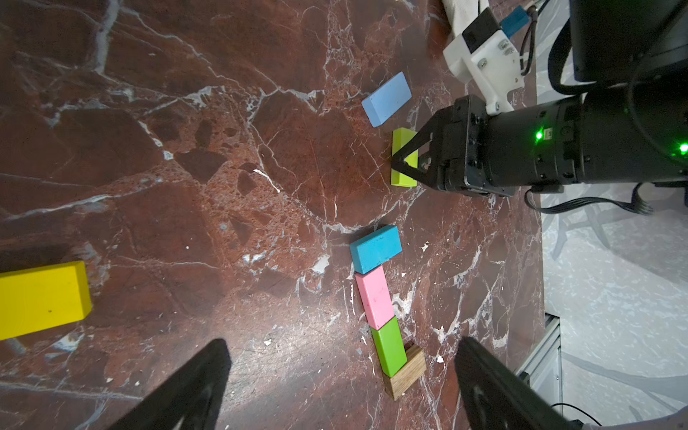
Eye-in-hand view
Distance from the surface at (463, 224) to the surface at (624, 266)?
I'd say 0.454 metres.
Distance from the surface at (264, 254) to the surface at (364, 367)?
I'd say 0.171 metres.
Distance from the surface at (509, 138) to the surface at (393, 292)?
I'd say 0.193 metres.
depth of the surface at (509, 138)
Its depth is about 0.182 metres.
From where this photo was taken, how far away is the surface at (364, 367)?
0.271 metres.
